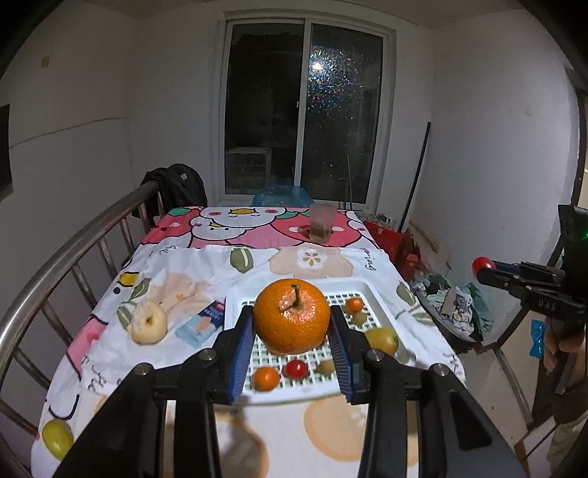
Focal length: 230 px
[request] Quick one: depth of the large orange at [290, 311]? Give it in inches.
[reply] 4.0 inches from the camera.
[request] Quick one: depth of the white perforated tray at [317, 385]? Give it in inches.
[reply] 11.1 inches from the camera.
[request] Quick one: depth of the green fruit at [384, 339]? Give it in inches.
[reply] 12.0 inches from the camera.
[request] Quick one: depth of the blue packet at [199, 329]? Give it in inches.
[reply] 14.6 inches from the camera.
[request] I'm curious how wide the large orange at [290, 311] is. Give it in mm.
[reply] I'd put it at 38 millimetres.
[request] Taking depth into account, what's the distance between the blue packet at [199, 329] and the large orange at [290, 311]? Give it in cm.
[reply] I'd say 33.5 centimetres.
